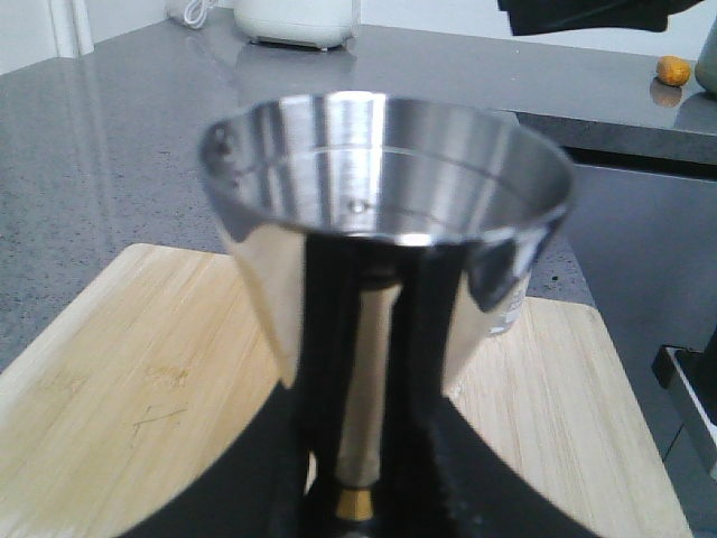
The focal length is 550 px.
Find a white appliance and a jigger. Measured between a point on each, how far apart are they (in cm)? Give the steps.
White appliance: at (307, 22), depth ≈ 93.1 cm
Jigger: at (382, 219), depth ≈ 11.1 cm
Offset across the image ≈ 38.0 cm
Depth offset = 93.1 - 11.1 = 82.0 cm
Straight-line distance = √(offset across the image² + depth offset²) = √(38.0² + 82.0²) = 90.4 cm
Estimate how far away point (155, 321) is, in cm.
27.6
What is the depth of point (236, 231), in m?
0.067
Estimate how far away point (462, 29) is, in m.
1.262
